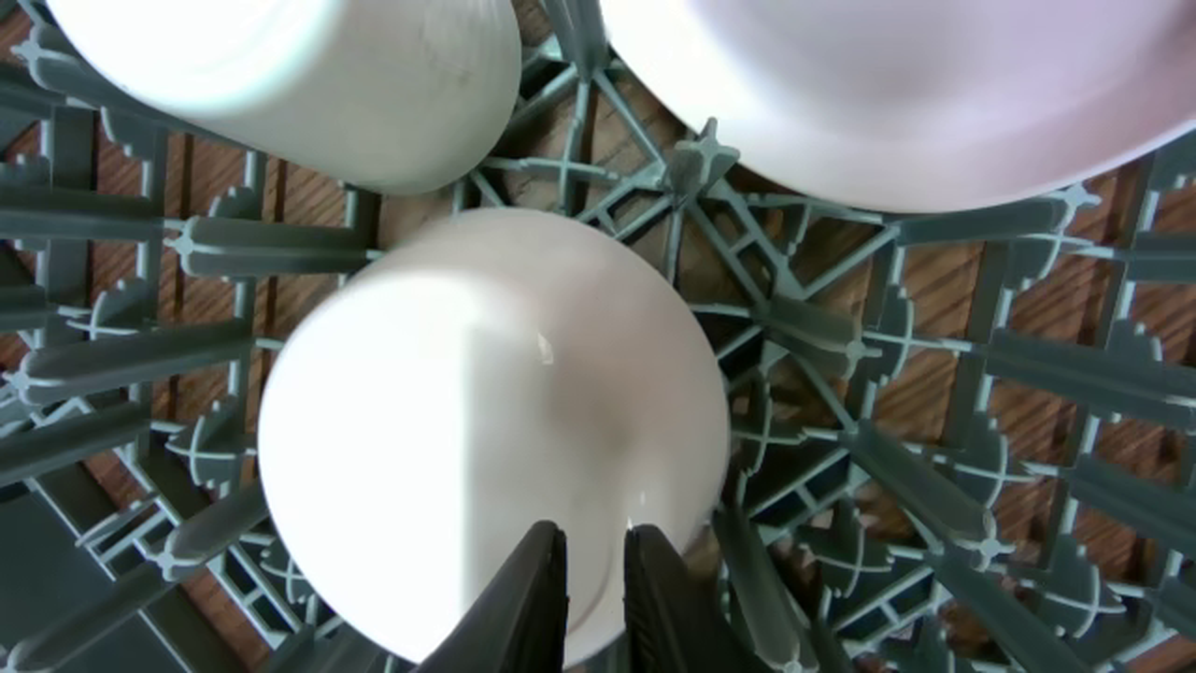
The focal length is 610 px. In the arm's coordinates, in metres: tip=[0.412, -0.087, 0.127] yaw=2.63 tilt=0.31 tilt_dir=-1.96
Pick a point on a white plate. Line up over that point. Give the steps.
White plate: at (879, 94)
Going straight down, the gripper lands at: (606, 392)
Gap right in the image ≈ 0.084 m
Gap up in the image ≈ 0.099 m
Image right, in the arm's axes = (cos(yaw), sin(yaw)) = (cos(2.63), sin(2.63)) = (-0.872, 0.490)
Image up, in the arm's axes = (-sin(yaw), cos(yaw)) = (-0.490, -0.872)
Move = gap right · image right + gap up · image up = 0.084 · (-0.872, 0.490) + 0.099 · (-0.490, -0.872) = (-0.122, -0.045) m
Target = tip + move = (0.412, -0.087) + (-0.122, -0.045) = (0.290, -0.132) m
Distance to move = √((-0.122)² + (-0.045)²) = 0.130 m
Lined up to begin with (within 0.02 m)? 0.130 ≥ 0.02, so no
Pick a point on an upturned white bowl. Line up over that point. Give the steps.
Upturned white bowl: at (486, 410)
Going straight down, the gripper lands at: (606, 392)
Gap right in the image ≈ -0.020 m
Gap up in the image ≈ 0.020 m, ignoring height (the point only appears below the landing spot because of the viewpoint)
Image right, in the arm's axes = (cos(yaw), sin(yaw)) = (cos(2.63), sin(2.63)) = (-0.872, 0.490)
Image up, in the arm's axes = (-sin(yaw), cos(yaw)) = (-0.490, -0.872)
Move = gap right · image right + gap up · image up = -0.020 · (-0.872, 0.490) + 0.020 · (-0.490, -0.872) = (0.008, -0.027) m
Target = tip + move = (0.412, -0.087) + (0.008, -0.027) = (0.420, -0.114) m
Distance to move = √(0.008² + (-0.027)²) = 0.028 m
Lined up to begin with (within 0.02 m)? 0.028 ≥ 0.02, so no
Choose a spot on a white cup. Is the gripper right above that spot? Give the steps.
White cup: at (281, 75)
Going straight down, the gripper lands at: (606, 392)
Gap right in the image ≈ -0.053 m
Gap up in the image ≈ 0.077 m
Image right, in the arm's axes = (cos(yaw), sin(yaw)) = (cos(2.63), sin(2.63)) = (-0.872, 0.490)
Image up, in the arm's axes = (-sin(yaw), cos(yaw)) = (-0.490, -0.872)
Move = gap right · image right + gap up · image up = -0.053 · (-0.872, 0.490) + 0.077 · (-0.490, -0.872) = (0.008, -0.093) m
Target = tip + move = (0.412, -0.087) + (0.008, -0.093) = (0.420, -0.180) m
Distance to move = √(0.008² + (-0.093)²) = 0.093 m
Lined up (within 0.02 m)? 0.093 ≥ 0.02, so no
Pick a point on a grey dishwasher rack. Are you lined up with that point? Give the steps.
Grey dishwasher rack: at (1047, 468)
Going straight down, the gripper lands at: (606, 392)
Gap right in the image ≈ 0.152 m
Gap up in the image ≈ -0.024 m
Image right, in the arm's axes = (cos(yaw), sin(yaw)) = (cos(2.63), sin(2.63)) = (-0.872, 0.490)
Image up, in the arm's axes = (-sin(yaw), cos(yaw)) = (-0.490, -0.872)
Move = gap right · image right + gap up · image up = 0.152 · (-0.872, 0.490) + (-0.024) · (-0.490, -0.872) = (-0.121, 0.095) m
Target = tip + move = (0.412, -0.087) + (-0.121, 0.095) = (0.291, 0.008) m
Distance to move = √((-0.121)² + 0.095²) = 0.154 m
Lined up (within 0.02 m)? 0.154 ≥ 0.02, so no
